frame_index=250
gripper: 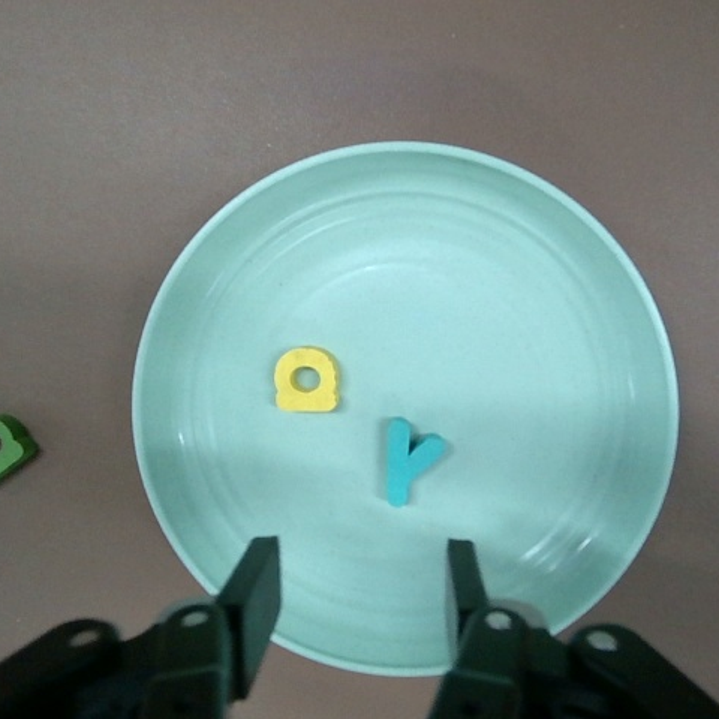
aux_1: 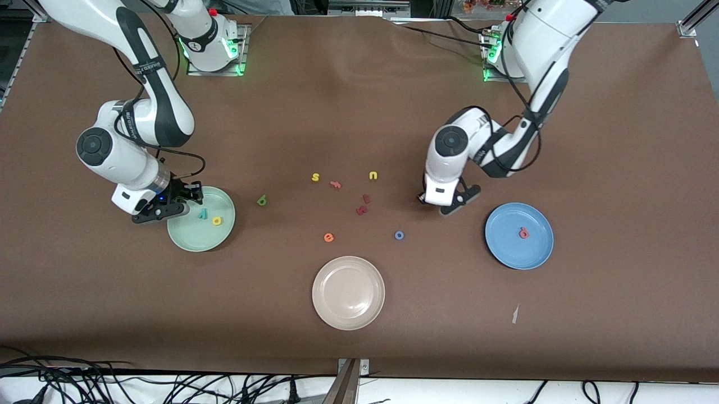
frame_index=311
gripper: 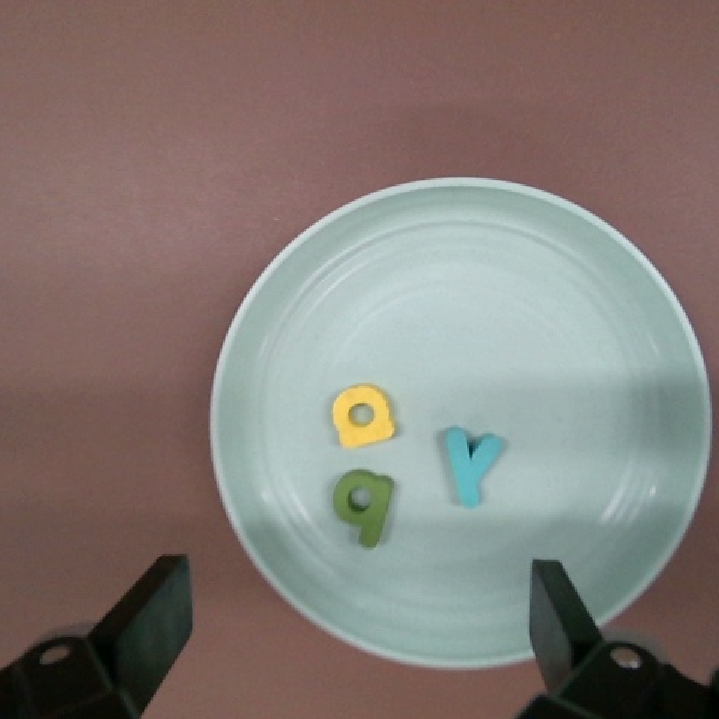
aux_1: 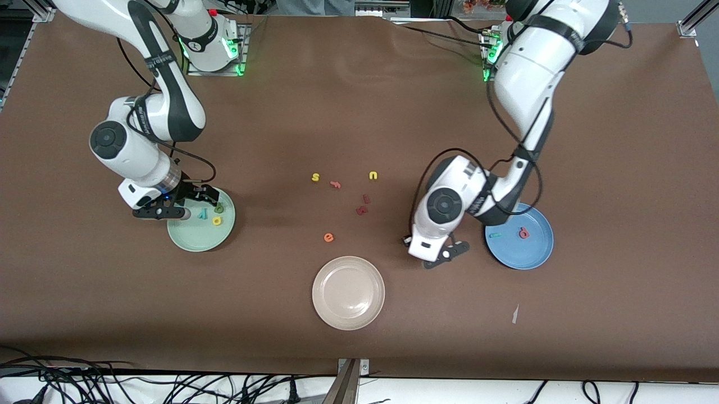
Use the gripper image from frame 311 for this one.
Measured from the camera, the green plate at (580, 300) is 239 mm away.
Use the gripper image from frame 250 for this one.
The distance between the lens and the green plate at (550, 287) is 217 mm.
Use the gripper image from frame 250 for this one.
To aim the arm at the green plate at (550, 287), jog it 66 mm to the right and 81 mm up.
